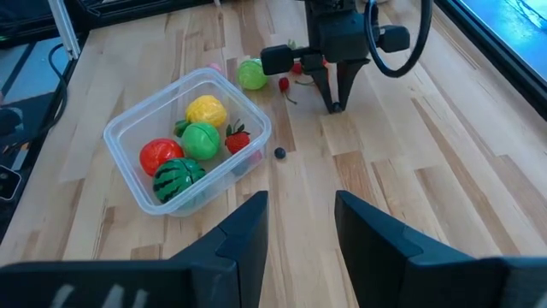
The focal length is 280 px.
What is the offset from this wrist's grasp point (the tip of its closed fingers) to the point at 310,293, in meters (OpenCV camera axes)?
(0.023, 0.123, 0.176)

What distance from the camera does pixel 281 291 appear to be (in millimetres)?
290

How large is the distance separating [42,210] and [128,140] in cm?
15.7

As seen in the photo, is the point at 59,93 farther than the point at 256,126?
Yes

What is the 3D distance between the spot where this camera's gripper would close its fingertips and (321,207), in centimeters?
23.5

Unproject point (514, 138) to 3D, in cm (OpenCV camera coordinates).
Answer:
(30.8, -2.3, 35.8)

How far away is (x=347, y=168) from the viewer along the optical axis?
1.189 feet

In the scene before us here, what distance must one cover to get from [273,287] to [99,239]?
0.762ft

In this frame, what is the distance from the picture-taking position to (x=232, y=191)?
364 millimetres

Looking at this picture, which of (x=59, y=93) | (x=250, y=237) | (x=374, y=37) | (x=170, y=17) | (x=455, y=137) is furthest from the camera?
(x=170, y=17)

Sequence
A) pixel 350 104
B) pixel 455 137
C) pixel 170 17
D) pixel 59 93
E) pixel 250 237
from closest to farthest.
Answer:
1. pixel 250 237
2. pixel 455 137
3. pixel 350 104
4. pixel 59 93
5. pixel 170 17

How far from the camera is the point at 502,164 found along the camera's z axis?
339mm

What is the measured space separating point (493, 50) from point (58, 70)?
819 millimetres

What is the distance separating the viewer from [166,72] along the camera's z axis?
528 mm

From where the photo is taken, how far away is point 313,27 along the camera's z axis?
1.102ft

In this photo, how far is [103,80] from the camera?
0.540 meters

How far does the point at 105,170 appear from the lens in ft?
1.345

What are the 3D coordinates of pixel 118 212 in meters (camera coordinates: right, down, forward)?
(-0.214, 0.076, 0.368)

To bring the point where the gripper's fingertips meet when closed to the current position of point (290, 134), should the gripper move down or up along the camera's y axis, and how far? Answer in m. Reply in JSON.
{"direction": "up", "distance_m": 0.049}

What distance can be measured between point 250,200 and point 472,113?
1.353 ft

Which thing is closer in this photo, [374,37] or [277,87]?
[374,37]

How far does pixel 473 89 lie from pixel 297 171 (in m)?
0.294

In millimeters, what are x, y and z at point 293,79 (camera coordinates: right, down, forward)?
(26, -127, 467)

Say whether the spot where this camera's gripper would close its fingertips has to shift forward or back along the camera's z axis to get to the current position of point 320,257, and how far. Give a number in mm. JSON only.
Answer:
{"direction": "forward", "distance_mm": 195}

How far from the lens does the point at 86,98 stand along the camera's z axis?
20.26 inches

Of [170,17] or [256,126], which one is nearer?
[256,126]

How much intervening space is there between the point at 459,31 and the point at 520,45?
0.095 m
